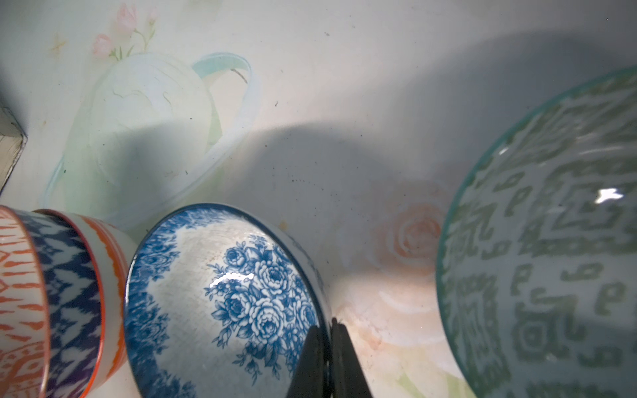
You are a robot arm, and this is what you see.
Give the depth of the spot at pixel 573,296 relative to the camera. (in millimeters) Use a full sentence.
In this image, the depth of the spot at pixel 573,296 is roughly 104 millimeters.
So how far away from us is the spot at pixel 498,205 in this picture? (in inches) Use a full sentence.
The spot at pixel 498,205 appears at a camera distance of 4.2 inches.
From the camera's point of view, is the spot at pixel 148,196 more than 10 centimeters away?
Yes
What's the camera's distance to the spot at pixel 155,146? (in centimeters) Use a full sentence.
The estimated depth of the spot at pixel 155,146 from the camera is 19.9 centimeters.
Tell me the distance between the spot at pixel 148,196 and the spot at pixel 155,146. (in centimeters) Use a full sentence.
The spot at pixel 148,196 and the spot at pixel 155,146 sit about 4.2 centimeters from each other.
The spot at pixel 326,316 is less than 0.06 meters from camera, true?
No
